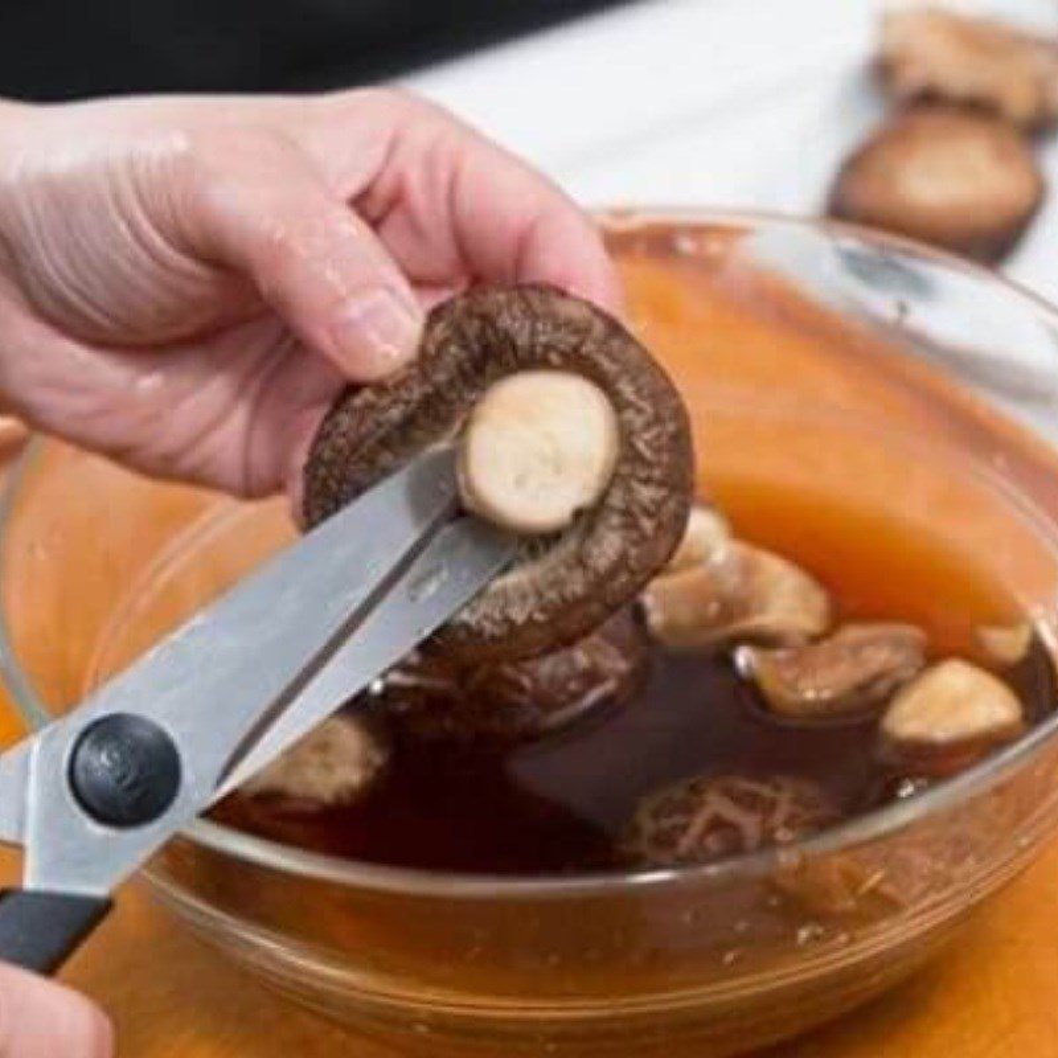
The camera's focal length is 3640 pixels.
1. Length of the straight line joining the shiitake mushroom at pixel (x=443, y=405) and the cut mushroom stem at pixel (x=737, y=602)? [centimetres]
10.1 centimetres
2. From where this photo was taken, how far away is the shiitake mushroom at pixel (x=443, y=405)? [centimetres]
59.8 centimetres
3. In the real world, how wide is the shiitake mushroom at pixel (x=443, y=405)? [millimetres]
58 millimetres
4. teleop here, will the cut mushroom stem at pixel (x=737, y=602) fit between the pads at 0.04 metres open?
yes
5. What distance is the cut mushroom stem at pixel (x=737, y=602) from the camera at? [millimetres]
677 millimetres
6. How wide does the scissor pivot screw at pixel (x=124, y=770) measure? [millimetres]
17 millimetres
